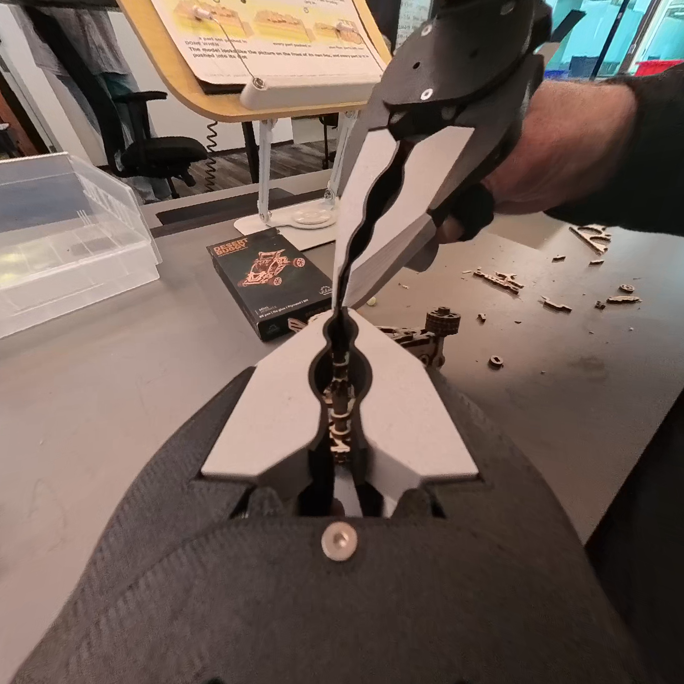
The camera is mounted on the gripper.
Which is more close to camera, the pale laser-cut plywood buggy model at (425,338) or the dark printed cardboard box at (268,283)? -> The pale laser-cut plywood buggy model
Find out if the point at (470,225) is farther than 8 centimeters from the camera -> Yes
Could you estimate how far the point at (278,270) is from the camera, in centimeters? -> ~31.9 centimeters
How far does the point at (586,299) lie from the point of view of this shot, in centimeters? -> ~31.4 centimeters
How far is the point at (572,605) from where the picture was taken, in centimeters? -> ~4.5 centimeters
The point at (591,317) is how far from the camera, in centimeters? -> ~29.1 centimeters
